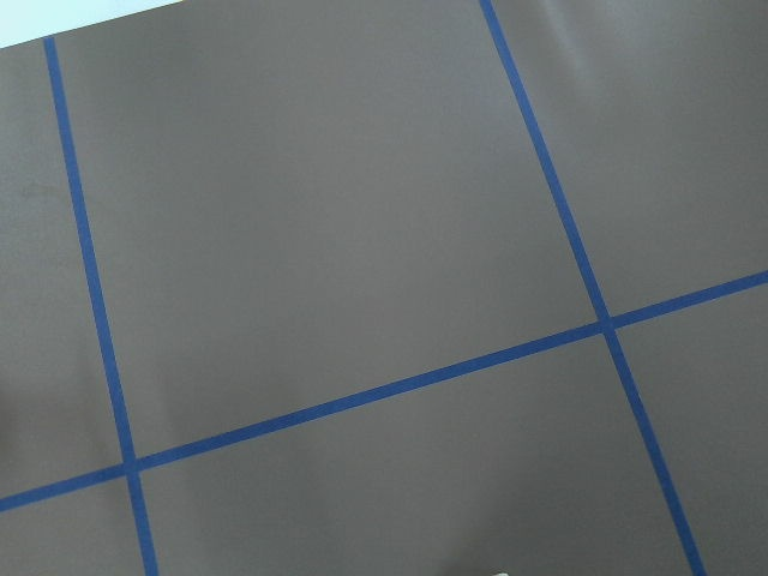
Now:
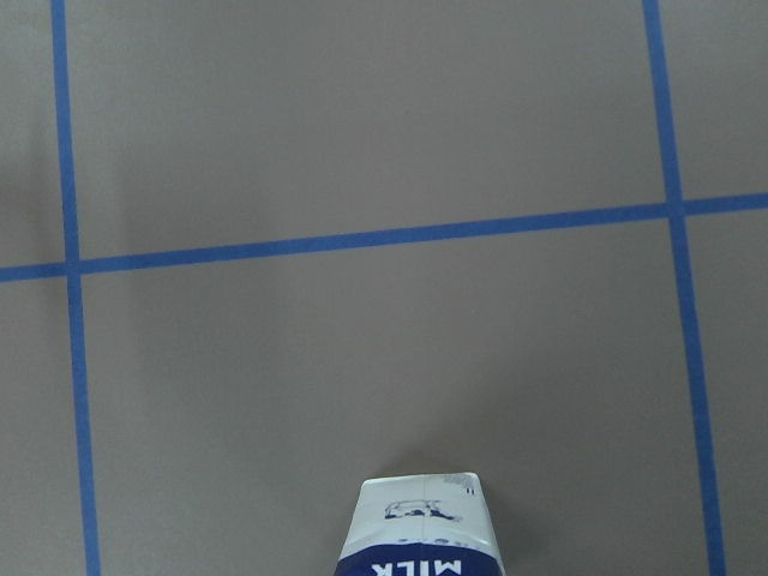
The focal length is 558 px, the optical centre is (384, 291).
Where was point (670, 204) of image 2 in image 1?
[601, 322]
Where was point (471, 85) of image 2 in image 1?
[433, 259]
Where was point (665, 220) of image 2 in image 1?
[601, 335]
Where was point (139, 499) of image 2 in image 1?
out of view
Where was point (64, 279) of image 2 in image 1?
[124, 478]
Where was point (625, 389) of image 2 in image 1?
[605, 474]
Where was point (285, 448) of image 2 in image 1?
out of view
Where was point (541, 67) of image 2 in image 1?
[483, 237]
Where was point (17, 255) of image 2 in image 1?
[78, 465]
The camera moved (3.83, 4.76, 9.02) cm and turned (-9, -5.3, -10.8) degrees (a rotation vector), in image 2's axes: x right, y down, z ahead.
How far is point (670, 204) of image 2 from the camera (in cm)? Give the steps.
Same point in image 1: (601, 322)
Lens distortion: small
With the camera's turn undone = (601, 322) rotated by (9, 5.3, 10.8) degrees = (660, 281)
Parallax in y = 281 - 204 = 77 px
Pixels from centre = 281 - 291 = -10 px
Depth = (focal length · move down - pixels from centre · move ahead) / parallax = (558 · 4.76 - (-10) · 9.02) / 77 = (2656.08 - (-90.2)) / 77 = 2746.28 / 77 = 35.7 cm
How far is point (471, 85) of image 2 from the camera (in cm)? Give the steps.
Same point in image 1: (433, 259)
Lens distortion: small
With the camera's turn undone = (433, 259) rotated by (9, 5.3, 10.8) degrees = (501, 184)
Parallax in y = 184 - 85 = 99 px
Pixels from centre = 184 - 291 = -107 px
Depth = (focal length · move down - pixels from centre · move ahead) / parallax = (558 · 4.76 - (-107) · 9.02) / 99 = (2656.08 - (-965.14)) / 99 = 3621.22 / 99 = 36.6 cm
